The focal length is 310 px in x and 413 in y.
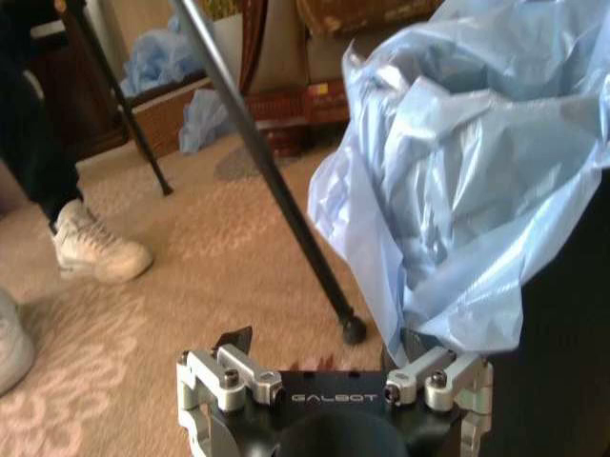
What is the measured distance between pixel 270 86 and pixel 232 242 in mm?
409

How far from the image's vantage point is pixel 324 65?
0.83 m

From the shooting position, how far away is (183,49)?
51.28 inches

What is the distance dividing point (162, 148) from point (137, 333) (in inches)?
38.59

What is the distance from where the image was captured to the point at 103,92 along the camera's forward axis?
69.48 inches

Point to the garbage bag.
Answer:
(476, 182)

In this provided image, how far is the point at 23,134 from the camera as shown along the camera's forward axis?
2.020 ft

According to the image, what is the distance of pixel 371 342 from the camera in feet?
1.40

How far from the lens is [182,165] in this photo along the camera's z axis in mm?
1205

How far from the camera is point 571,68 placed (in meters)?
0.25

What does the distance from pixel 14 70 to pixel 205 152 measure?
0.66 meters

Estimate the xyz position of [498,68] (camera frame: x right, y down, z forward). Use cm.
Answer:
(17.1, -11.2, 27.6)

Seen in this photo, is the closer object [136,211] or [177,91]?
[136,211]

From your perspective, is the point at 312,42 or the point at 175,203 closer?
the point at 312,42

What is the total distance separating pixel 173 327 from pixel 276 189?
29.2cm

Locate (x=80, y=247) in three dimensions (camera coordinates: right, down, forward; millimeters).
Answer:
(-503, 22, 680)

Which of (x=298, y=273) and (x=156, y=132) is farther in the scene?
(x=156, y=132)

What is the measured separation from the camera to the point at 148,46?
1.34 metres
